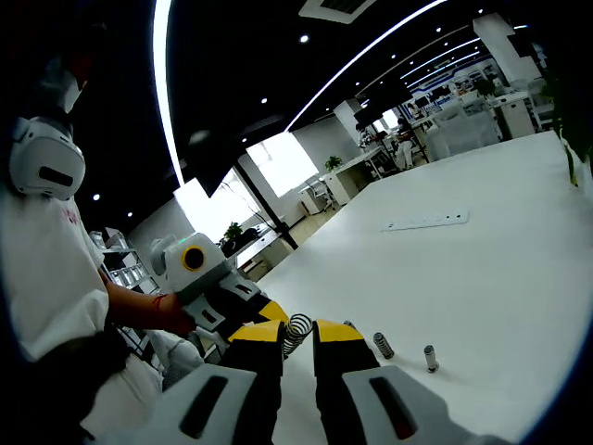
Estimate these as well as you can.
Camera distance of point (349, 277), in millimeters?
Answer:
473 mm
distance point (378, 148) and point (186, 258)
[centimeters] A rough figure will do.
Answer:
409 cm
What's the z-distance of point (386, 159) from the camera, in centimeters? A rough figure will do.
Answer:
373 cm
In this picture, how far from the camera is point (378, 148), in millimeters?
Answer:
3498 mm
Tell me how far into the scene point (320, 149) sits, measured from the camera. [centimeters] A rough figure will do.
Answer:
566 cm
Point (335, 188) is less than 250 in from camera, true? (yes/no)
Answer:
Yes
